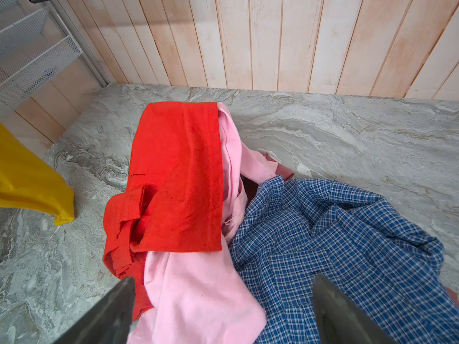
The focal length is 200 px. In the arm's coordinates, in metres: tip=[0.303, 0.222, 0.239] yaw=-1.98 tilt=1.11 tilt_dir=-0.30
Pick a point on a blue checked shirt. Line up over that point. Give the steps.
Blue checked shirt: at (336, 233)
Where the gripper would land: (249, 308)
Error right in the picture ≈ 0.109 m
Error up in the picture ≈ 0.069 m
Picture right, in the arm's axes = (cos(yaw), sin(yaw)) = (cos(-1.98), sin(-1.98)) = (-0.398, -0.917)
Picture up, in the arm's axes = (-sin(yaw), cos(yaw)) = (0.917, -0.398)
Move = error right × picture right + error up × picture up = 0.109 × (-0.398, -0.917) + 0.069 × (0.917, -0.398) = (0.020, -0.127) m
Target = tip + move = (0.303, 0.222) + (0.020, -0.127) = (0.323, 0.095) m
Distance to move = √(0.020² + (-0.127)²) = 0.129 m
Lined up before the move (within 0.02 m)? 0.129 ≥ 0.02, so no
